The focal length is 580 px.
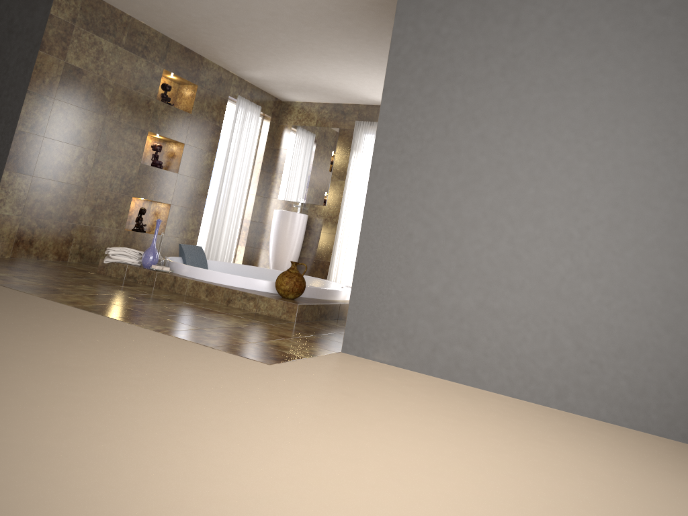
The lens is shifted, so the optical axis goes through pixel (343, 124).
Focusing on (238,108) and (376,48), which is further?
(238,108)

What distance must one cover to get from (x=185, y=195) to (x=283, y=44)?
7.31 feet

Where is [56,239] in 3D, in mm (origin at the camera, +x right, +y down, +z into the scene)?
(-2648, 1061, 5353)

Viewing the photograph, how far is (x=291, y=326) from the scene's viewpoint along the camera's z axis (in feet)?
12.5

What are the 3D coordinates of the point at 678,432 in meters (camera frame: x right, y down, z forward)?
(1.42, 1.30, 2.46)

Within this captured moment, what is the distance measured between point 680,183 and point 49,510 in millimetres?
2696

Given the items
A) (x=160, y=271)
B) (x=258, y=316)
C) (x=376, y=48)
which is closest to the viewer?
(x=258, y=316)

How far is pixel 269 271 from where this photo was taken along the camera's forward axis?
6218 mm

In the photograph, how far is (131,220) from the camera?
650 cm

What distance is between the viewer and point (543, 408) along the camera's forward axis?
265 centimetres

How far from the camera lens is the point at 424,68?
342 cm

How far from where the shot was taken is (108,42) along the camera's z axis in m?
5.75

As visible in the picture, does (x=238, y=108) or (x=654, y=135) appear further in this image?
(x=238, y=108)

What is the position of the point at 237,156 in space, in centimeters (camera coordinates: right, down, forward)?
(-139, 42, 760)

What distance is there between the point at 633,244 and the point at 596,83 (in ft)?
2.68

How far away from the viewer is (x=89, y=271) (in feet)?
16.3

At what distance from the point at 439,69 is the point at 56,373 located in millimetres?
2388

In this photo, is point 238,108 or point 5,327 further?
point 238,108

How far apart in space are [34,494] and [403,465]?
3.07ft

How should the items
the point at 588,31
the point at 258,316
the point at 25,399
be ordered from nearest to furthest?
the point at 25,399, the point at 588,31, the point at 258,316

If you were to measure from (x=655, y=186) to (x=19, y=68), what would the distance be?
503 centimetres

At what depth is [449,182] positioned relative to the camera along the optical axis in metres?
3.18

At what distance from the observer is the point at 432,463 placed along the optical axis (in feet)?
5.46
